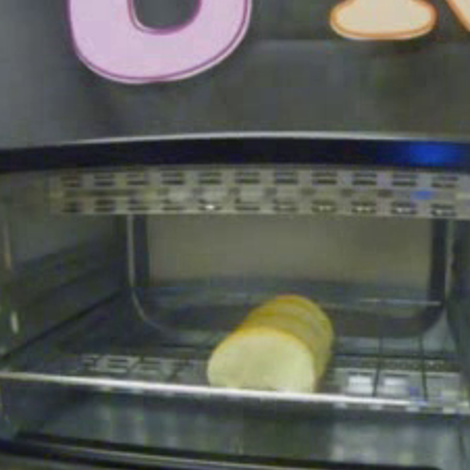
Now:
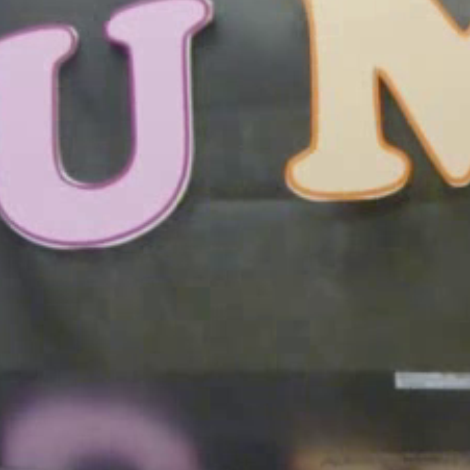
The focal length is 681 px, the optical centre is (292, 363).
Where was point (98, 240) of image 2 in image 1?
[168, 74]
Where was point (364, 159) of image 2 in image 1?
[397, 8]
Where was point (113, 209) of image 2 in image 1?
[181, 49]
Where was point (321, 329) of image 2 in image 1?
hidden
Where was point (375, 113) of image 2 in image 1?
out of view
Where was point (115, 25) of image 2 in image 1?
out of view
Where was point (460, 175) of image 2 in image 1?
out of view
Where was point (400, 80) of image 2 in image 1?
out of view
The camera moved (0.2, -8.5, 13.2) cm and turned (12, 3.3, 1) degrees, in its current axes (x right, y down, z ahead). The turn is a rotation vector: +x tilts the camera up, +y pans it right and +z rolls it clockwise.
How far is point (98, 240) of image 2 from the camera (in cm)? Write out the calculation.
Match in image 1: (168, 74)
Lens distortion: too large to triangulate
Depth: about 66.1 cm
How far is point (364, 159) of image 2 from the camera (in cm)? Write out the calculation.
Match in image 1: (397, 8)
Lens distortion: too large to triangulate
Depth: about 61.2 cm
